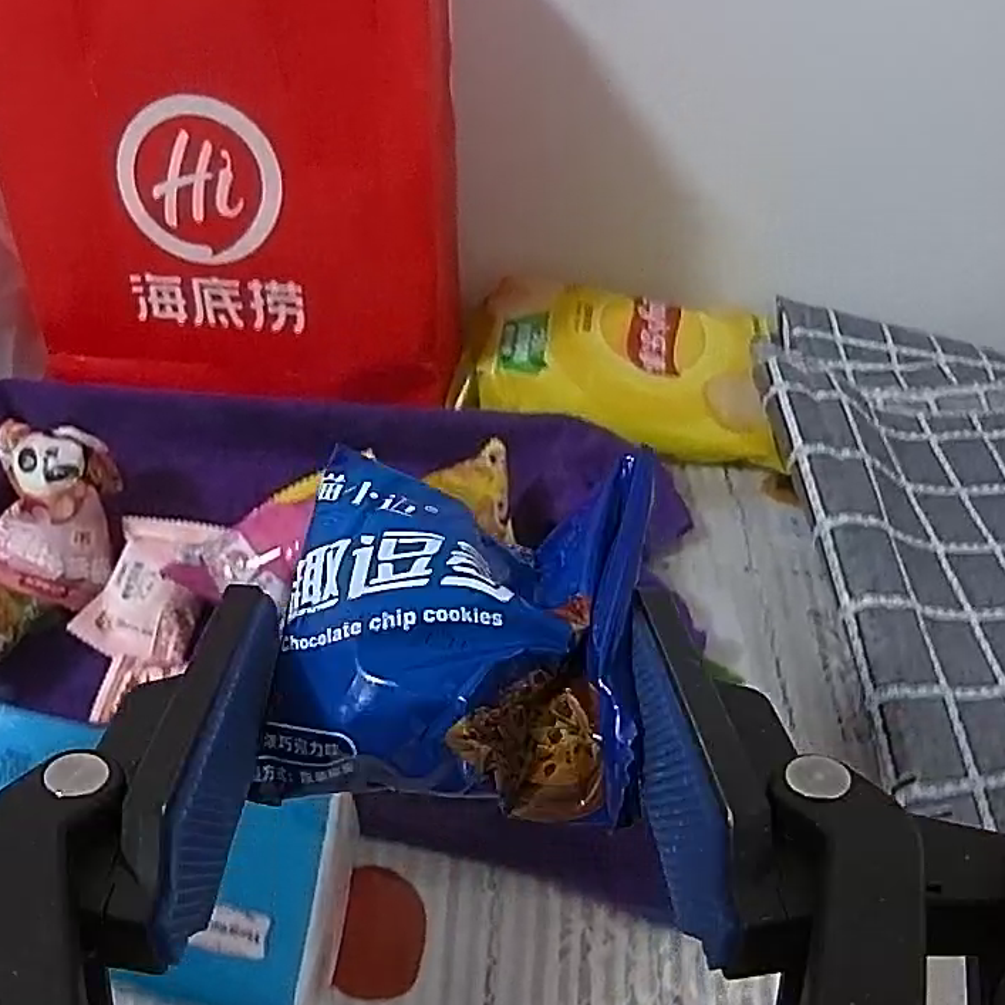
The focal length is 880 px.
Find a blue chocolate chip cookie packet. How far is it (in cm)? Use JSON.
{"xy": [448, 660], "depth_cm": 10.0}
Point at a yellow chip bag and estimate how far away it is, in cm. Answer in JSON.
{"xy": [654, 371], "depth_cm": 45.6}
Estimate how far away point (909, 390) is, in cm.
46.4
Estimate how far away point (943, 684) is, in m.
0.296
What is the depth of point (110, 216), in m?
0.401
